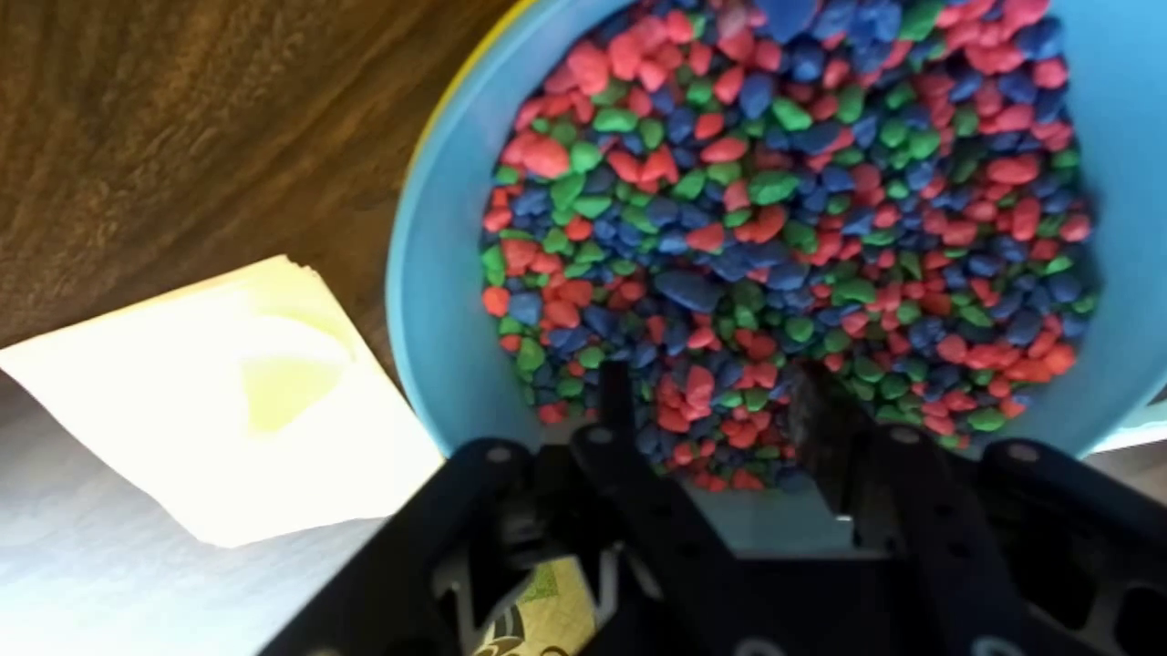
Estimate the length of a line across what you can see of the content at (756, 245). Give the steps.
Real size ≈ 14.4 cm
Endpoints: (482, 245), (1086, 245)
Size in pixels = 1086 − 482 = 604 px
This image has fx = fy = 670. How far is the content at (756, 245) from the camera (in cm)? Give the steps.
Depth = focal length × real size / size in pixels = 670 × 14.4 / 604 = 16.0 cm
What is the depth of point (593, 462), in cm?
11.7
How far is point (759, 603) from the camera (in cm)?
7.6
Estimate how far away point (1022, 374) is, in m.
0.172
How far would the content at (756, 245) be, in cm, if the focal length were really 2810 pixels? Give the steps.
Depth = focal length × real size / size in pixels = 2810 × 14.4 / 604 = 67.0 cm
